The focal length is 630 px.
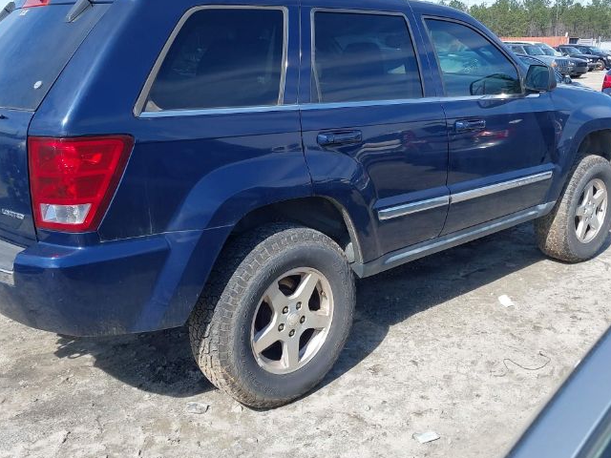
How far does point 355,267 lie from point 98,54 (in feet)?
5.52

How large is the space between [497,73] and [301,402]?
8.30 feet

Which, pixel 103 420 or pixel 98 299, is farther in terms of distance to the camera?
pixel 103 420

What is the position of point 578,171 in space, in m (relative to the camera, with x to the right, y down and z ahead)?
(2.08, -0.44, 4.76)

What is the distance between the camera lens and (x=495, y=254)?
529cm

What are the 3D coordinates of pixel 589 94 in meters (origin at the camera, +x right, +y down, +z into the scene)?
(2.19, -1.03, 4.79)

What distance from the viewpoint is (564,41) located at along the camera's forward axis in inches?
2393

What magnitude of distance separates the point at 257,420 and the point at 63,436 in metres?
0.88

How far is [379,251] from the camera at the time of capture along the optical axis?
136 inches

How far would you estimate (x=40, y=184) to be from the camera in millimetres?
2467

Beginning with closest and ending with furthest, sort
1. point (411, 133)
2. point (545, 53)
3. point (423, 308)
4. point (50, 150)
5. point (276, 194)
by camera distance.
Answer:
point (50, 150) < point (276, 194) < point (411, 133) < point (423, 308) < point (545, 53)

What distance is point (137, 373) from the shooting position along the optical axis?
3458mm

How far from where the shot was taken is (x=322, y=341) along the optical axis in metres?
3.21

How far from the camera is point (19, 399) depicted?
10.5 feet

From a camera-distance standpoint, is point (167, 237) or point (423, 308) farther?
point (423, 308)

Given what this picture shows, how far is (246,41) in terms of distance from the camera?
2935mm

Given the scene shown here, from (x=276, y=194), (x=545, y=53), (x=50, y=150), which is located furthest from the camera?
(x=545, y=53)

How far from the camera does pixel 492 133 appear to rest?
3943mm

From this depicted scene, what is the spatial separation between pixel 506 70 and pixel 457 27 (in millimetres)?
521

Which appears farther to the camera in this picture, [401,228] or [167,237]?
[401,228]

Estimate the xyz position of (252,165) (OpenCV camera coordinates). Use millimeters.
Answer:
(-236, -283, 2788)

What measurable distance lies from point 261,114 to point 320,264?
79 centimetres

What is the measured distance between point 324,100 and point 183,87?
2.49ft
